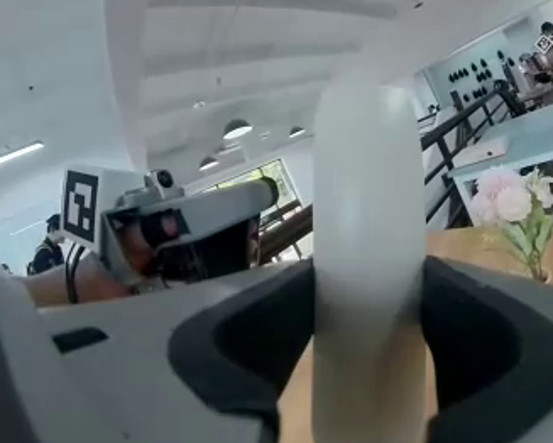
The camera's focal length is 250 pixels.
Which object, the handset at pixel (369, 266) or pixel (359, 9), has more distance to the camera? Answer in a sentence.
For the handset at pixel (369, 266) versus pixel (359, 9), the deeper object is pixel (359, 9).
